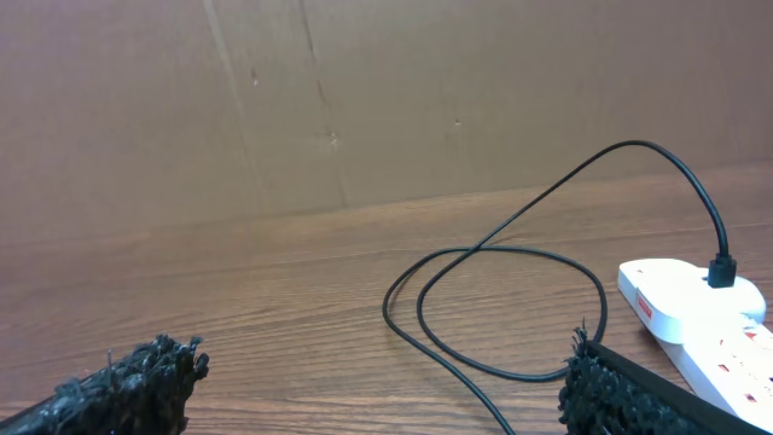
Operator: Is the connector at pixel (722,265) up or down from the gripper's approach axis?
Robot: down
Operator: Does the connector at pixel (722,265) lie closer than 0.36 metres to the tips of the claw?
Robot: yes
